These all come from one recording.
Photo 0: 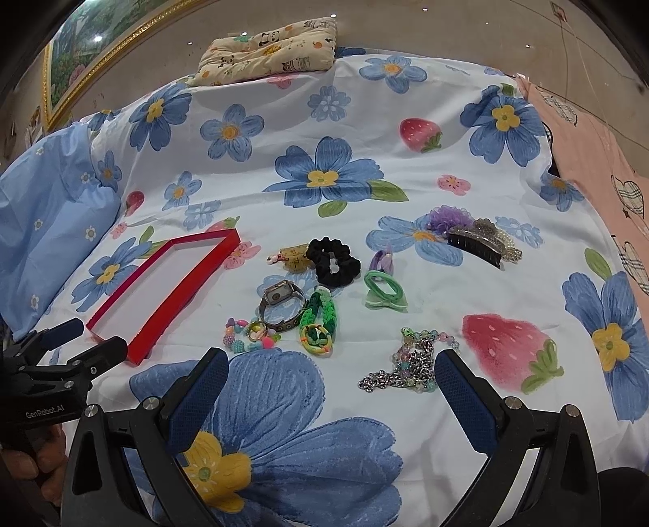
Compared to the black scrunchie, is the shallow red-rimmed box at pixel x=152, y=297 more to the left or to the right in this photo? Left
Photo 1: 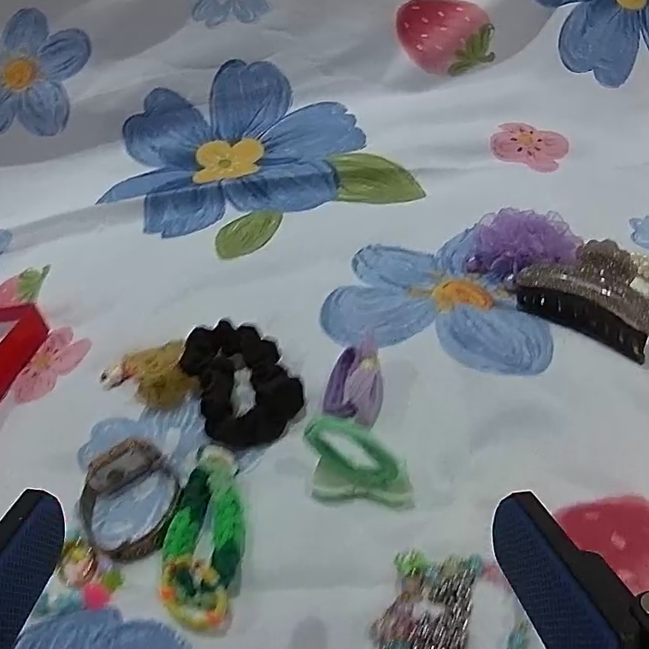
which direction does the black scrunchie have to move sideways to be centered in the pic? Right
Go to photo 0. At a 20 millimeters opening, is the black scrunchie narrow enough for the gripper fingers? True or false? False
